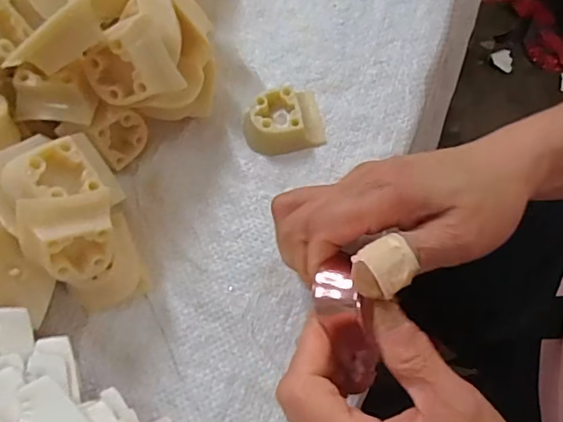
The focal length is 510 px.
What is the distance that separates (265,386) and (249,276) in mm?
62

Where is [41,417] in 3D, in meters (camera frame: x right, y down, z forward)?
(-0.100, 0.089, 0.221)

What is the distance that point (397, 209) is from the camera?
208 mm

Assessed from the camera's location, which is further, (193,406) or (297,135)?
(297,135)

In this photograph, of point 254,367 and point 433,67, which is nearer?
point 254,367

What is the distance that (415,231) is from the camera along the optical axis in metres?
0.207

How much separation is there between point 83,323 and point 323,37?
0.229 metres

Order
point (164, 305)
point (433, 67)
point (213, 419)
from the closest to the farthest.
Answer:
point (213, 419)
point (164, 305)
point (433, 67)

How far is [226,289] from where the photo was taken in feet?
0.946

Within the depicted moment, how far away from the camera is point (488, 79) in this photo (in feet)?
3.749

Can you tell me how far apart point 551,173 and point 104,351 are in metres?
0.251

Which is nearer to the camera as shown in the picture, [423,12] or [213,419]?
[213,419]

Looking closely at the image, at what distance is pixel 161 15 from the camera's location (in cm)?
28.5

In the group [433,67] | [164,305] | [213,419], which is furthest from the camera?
[433,67]

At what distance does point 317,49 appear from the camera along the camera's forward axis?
1.131ft

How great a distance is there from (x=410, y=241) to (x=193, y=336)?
13.8 cm

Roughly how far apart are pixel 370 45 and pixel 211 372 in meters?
0.226

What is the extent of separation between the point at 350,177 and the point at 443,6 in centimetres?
18.5

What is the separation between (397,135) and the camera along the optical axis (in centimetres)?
31.3

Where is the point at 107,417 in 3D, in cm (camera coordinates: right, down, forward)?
(-7.6, 9.3, 22.8)

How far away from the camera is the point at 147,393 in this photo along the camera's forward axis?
0.889 ft

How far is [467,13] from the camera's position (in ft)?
1.297

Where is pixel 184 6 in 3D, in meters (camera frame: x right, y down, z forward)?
(-0.050, -0.109, 0.304)
